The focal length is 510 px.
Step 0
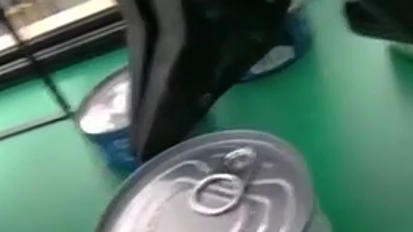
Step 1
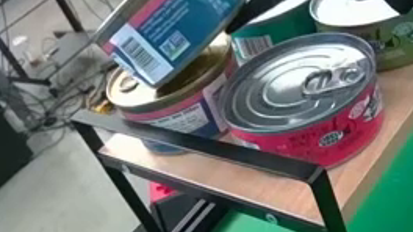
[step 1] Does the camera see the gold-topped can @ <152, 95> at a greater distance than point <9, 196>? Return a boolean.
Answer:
False
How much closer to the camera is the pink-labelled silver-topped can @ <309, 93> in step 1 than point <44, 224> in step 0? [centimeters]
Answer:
6.2 cm
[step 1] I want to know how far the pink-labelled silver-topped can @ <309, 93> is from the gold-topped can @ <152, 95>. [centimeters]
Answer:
9.3 cm
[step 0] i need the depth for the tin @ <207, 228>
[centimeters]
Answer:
16.6 cm
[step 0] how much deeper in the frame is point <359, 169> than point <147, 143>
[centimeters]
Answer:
4.0 cm
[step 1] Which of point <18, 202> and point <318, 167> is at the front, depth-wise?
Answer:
Point <318, 167>
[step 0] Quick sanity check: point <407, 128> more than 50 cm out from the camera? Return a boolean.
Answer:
False
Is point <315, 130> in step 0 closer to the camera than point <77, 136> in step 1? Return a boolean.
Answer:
True
